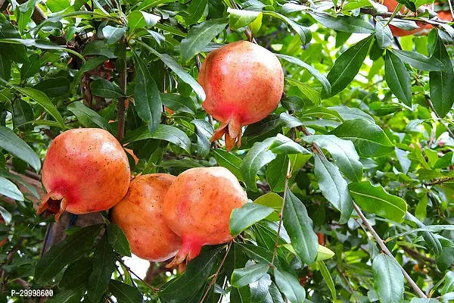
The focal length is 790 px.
<question>Which is closer: the pomegranate calyx located at column 185, row 254, the thin twig located at column 122, row 101?</question>
<answer>The pomegranate calyx, I think.</answer>
<question>depth from camera for the red pomegranate located at column 240, row 87</question>
<answer>Roughly 683mm.</answer>
<question>Compute the depth of pixel column 263, row 125 in camera coordinates.</question>
<answer>I'd estimate 747mm.</answer>
<question>Depth to the green leaf located at column 147, row 95, please.</question>
<answer>The depth is 719mm.</answer>
<question>How far into the scene is pixel column 213, row 173, counting from the camera?</question>
<answer>Approximately 685mm.</answer>
